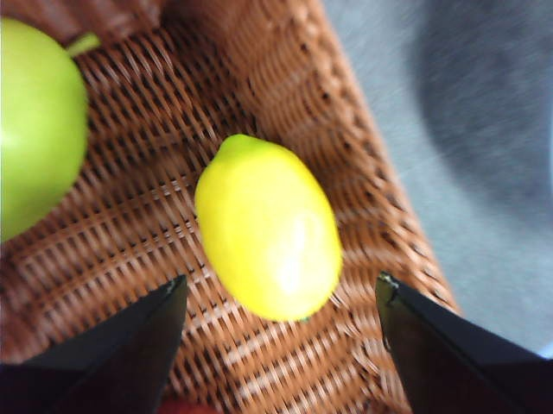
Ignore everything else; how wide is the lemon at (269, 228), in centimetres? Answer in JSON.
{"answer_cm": 5.5}
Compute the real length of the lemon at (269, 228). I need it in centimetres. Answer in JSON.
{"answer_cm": 7.8}
